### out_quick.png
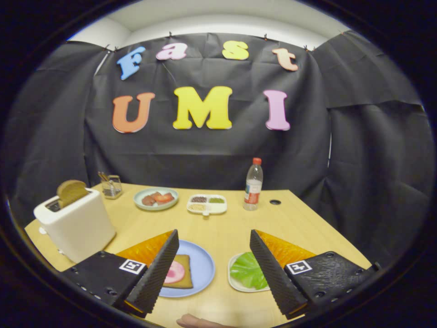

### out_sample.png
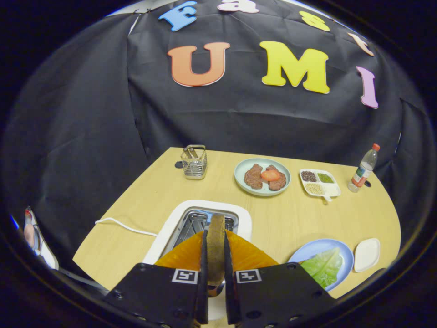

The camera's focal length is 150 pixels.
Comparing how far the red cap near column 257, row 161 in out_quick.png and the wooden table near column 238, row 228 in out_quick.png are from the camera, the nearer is the wooden table.
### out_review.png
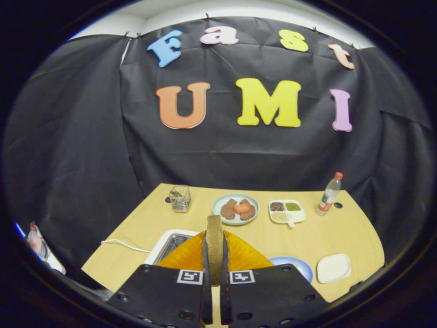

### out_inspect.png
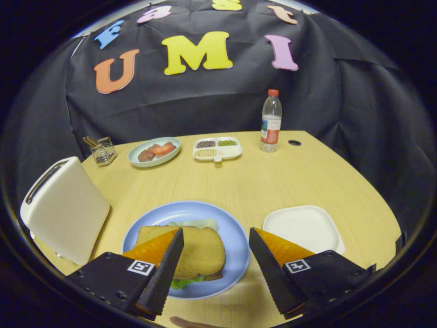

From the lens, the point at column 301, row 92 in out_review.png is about 638 mm away.
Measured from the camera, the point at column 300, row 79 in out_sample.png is 510 mm away.
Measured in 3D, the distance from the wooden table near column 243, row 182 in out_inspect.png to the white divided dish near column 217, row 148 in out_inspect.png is 186 mm.
